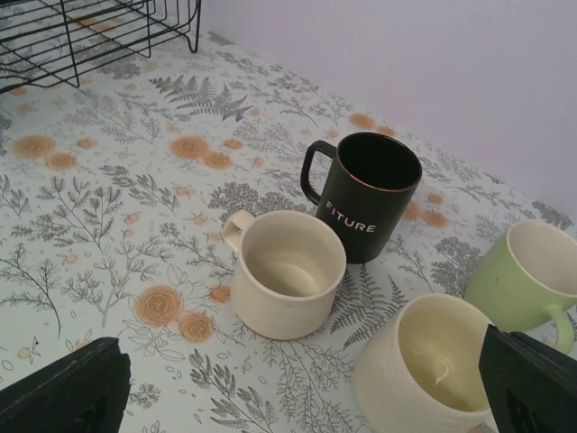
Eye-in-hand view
What's the z-distance of the black cup at (366, 193) from the camera? [m] Leave out the unit.
Answer:
0.334
How far is the spot at pixel (165, 310) from where the picture was taken? [m] Leave out the unit.
Answer:
0.347
Tell me the distance from the viewpoint to the spot at pixel (83, 142). [m] Leave out the unit.
Answer:
0.470
Camera-to-spot at pixel (361, 216) range? [m] Leave out the unit.
Answer:
0.356
What distance separates the spot at pixel (559, 363) from the camera? [m] Leave out the unit.
Answer:
0.072
